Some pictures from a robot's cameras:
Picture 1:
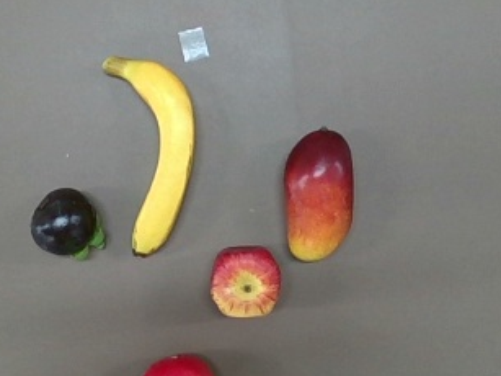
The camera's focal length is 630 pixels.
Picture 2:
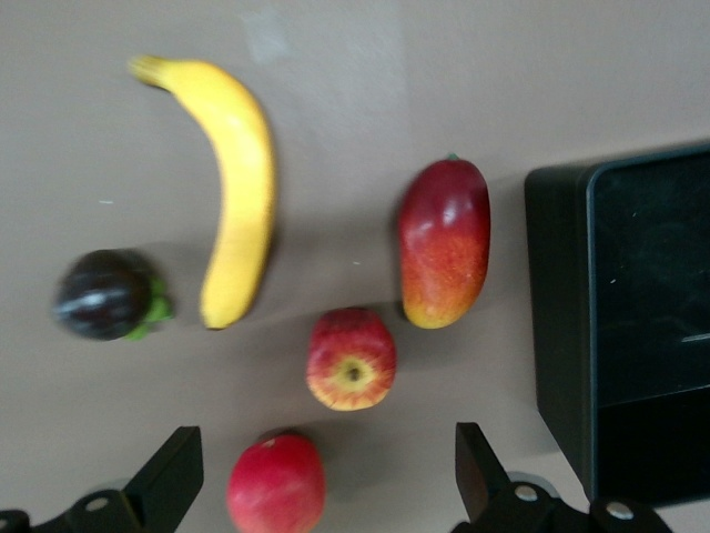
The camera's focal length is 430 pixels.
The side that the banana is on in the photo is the left.
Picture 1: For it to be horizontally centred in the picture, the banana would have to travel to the right.
